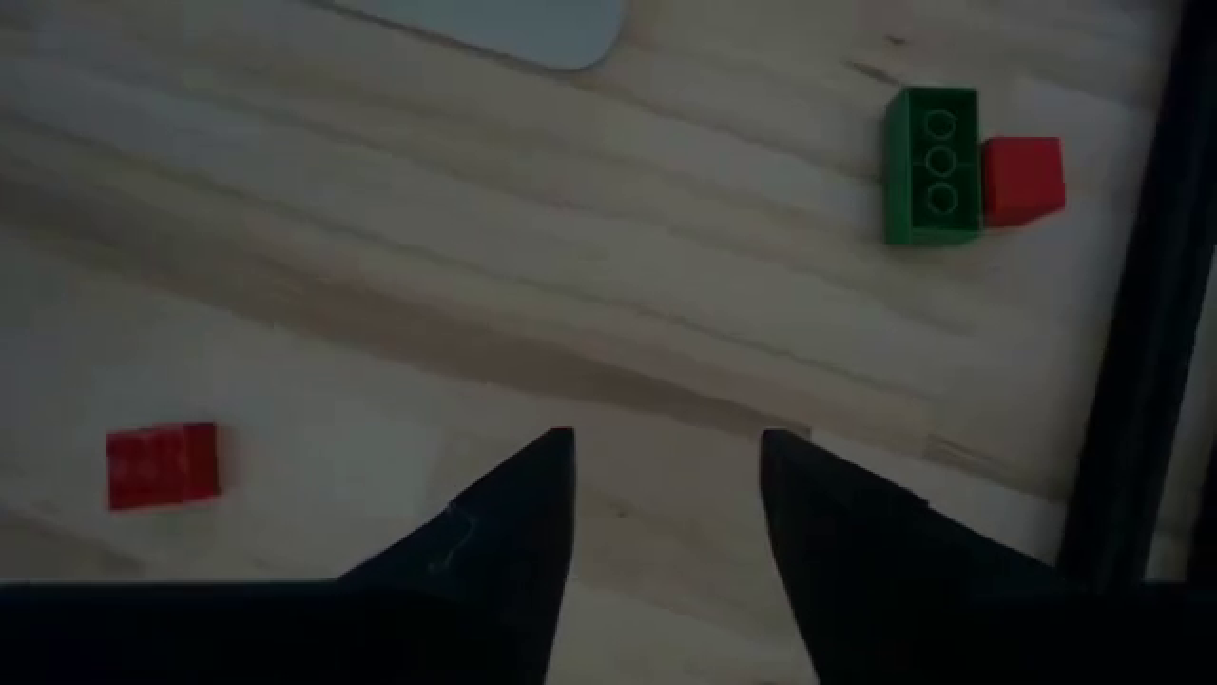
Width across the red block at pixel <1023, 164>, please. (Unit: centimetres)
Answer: Around 3.2 cm.
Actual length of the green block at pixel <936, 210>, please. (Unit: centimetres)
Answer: Around 6.7 cm.
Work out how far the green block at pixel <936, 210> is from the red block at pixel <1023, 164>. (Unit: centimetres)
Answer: Around 3.8 cm.
